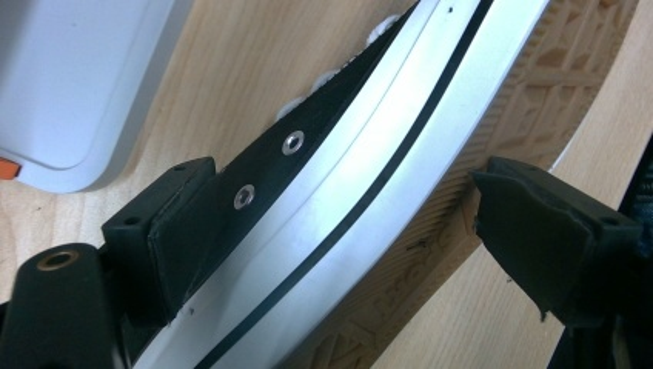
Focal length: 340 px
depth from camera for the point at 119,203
The camera is 5.8 inches from the point at 119,203.
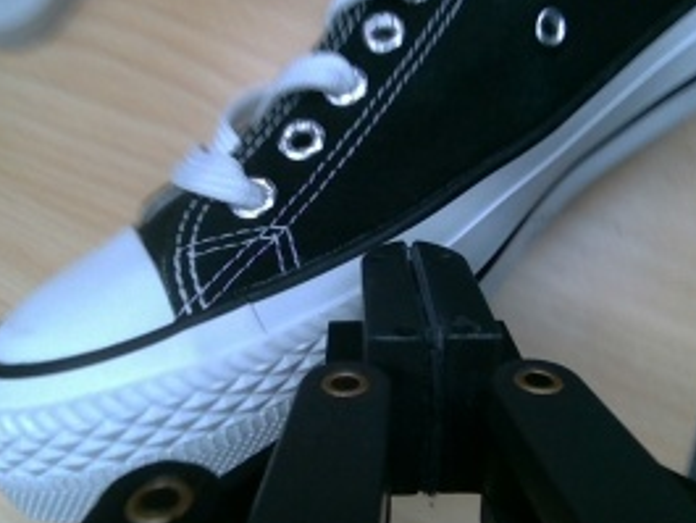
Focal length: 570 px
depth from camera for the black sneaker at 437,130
The camera is 4.8 inches from the black sneaker at 437,130.
